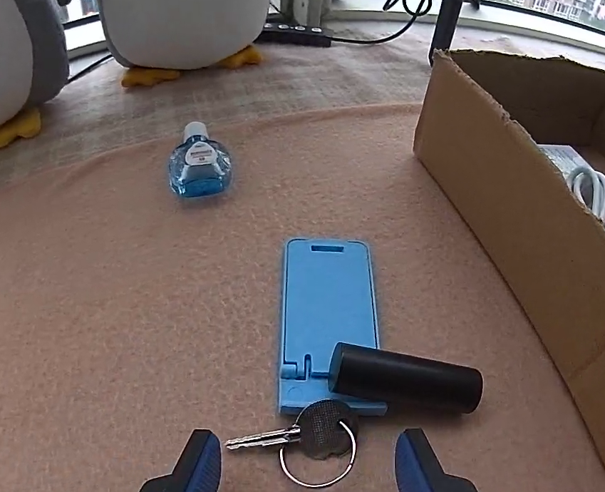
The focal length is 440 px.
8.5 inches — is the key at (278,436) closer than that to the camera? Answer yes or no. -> Yes
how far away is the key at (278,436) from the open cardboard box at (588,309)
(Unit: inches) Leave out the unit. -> 4.3
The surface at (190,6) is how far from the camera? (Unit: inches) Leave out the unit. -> 9.7
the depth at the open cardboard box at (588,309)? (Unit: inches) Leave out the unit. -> 4.8
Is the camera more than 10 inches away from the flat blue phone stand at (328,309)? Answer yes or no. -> No
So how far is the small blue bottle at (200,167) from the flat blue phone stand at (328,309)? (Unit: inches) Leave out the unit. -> 3.4
